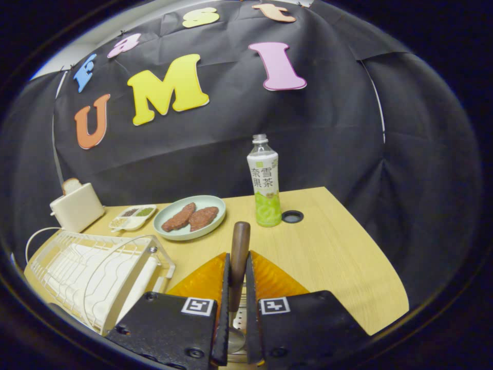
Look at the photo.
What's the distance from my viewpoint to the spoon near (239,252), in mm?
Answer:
Roughly 124 mm.
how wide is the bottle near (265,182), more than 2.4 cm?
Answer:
yes
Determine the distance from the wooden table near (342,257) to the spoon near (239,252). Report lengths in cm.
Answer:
Approximately 22.8 cm.
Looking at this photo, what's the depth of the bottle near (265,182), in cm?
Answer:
It's roughly 31.5 cm from the lens.
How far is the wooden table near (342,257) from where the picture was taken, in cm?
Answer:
I'd say 22.9 cm.
